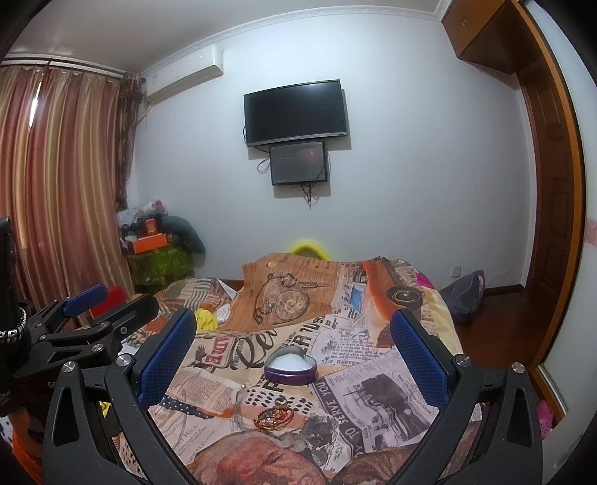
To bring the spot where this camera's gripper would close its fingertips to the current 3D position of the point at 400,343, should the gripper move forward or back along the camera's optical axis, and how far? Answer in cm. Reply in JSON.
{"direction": "back", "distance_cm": 2.7}

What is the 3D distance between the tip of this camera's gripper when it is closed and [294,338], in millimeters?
440

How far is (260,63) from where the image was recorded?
142.7cm

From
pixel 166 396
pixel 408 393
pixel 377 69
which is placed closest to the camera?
pixel 408 393

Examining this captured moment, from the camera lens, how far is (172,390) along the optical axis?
347 millimetres

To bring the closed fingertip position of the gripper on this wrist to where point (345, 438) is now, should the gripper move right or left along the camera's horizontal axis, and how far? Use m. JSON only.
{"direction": "right", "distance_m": 0.074}

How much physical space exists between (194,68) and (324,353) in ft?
7.204

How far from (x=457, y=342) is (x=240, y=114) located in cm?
193.4

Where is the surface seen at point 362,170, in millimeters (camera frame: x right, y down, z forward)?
(500, -531, 1497)

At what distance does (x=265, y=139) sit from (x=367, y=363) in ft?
5.047

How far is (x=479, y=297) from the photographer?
3.909 ft

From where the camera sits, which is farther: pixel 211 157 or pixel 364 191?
pixel 211 157

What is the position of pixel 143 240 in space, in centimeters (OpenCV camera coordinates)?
(-109.6, -4.2, 147.1)

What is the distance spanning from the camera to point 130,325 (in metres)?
0.114

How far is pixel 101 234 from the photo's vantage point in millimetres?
1451

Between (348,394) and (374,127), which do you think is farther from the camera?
(374,127)

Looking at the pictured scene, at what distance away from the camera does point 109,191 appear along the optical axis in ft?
5.010

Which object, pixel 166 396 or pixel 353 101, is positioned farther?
pixel 353 101

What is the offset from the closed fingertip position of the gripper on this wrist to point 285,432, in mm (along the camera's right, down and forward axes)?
(-9, 229, 122)

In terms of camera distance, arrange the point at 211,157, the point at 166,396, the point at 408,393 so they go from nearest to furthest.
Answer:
1. the point at 408,393
2. the point at 166,396
3. the point at 211,157

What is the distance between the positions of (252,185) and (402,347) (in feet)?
5.670

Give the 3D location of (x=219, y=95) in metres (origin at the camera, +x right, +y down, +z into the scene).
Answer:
(-0.600, -1.271, 1.572)

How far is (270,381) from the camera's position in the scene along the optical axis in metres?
0.389

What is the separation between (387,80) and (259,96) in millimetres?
966

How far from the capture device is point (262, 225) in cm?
177.9

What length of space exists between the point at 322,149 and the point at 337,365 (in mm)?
1374

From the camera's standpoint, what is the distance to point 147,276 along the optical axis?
5.261ft
